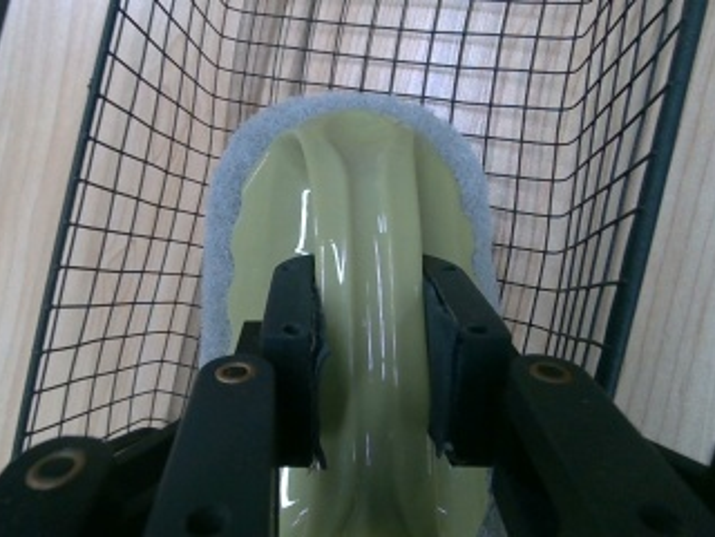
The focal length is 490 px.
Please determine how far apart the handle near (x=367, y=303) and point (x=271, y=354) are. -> 2.3 centimeters
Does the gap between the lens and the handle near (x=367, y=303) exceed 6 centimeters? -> yes
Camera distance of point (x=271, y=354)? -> 7.5 centimeters
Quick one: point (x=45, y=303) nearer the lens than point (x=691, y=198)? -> yes
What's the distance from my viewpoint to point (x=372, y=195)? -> 9.8 centimeters
